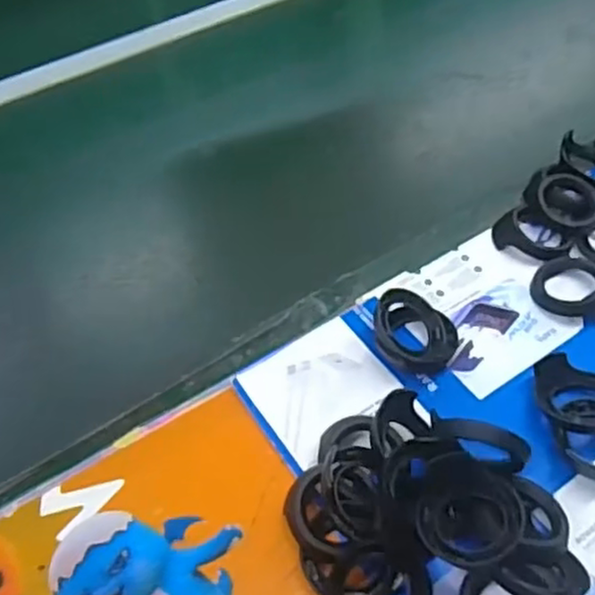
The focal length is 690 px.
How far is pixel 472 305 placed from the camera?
1.899 ft

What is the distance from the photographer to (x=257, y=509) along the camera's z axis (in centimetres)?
47.9

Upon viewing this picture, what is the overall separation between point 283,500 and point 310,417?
0.216 feet

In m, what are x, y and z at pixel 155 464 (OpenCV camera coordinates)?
(-0.102, 0.118, 0.502)

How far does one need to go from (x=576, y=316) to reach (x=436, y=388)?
137 mm

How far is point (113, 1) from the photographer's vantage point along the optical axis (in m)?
1.52

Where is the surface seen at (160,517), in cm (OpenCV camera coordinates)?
(-9.2, 14.6, 47.5)

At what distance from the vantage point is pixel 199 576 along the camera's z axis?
453 millimetres

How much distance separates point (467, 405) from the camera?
521 mm

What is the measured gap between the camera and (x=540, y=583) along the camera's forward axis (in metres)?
0.42

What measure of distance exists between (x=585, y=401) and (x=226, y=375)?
10.35 inches

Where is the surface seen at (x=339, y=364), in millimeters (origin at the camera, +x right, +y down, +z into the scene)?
(32, 51, 550)

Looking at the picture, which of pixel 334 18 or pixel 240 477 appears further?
pixel 334 18

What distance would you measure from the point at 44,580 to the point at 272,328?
9.60 inches

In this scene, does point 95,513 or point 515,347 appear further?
point 515,347

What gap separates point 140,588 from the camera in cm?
45.1

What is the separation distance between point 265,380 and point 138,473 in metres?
0.12

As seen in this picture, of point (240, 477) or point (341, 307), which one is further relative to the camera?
point (341, 307)

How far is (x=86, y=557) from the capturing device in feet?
1.52

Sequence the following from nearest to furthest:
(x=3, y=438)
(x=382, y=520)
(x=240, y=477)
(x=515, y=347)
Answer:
1. (x=382, y=520)
2. (x=240, y=477)
3. (x=515, y=347)
4. (x=3, y=438)

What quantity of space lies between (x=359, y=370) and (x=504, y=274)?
159 millimetres

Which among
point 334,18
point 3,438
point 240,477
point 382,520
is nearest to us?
point 382,520

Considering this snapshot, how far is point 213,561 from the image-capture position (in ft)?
1.50
